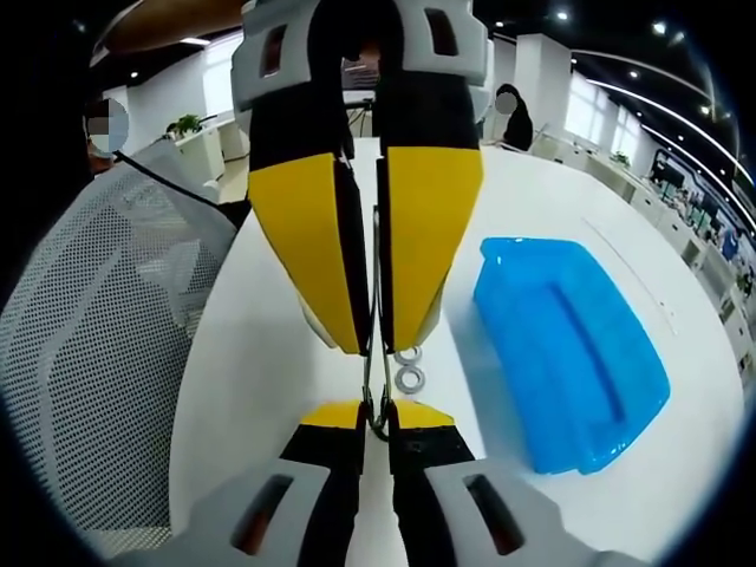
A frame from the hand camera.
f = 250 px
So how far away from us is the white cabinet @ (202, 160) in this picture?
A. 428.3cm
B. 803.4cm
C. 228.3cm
C.
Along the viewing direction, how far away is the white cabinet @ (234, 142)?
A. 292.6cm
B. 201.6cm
A.
